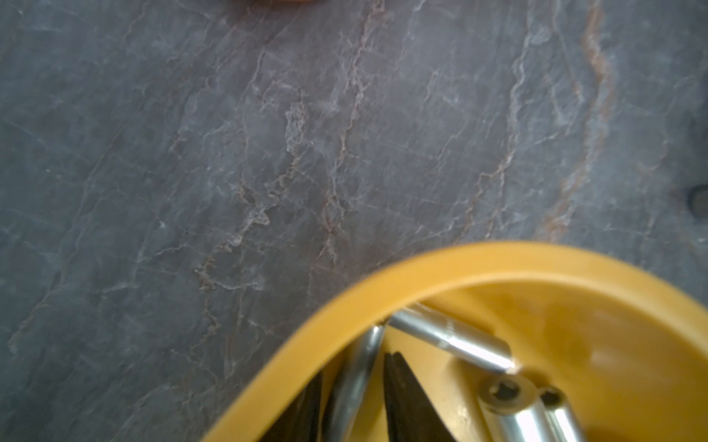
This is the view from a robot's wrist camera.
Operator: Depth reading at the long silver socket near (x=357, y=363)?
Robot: About 9.3 centimeters
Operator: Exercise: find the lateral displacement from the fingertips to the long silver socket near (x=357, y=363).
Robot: Right 0.2 centimeters
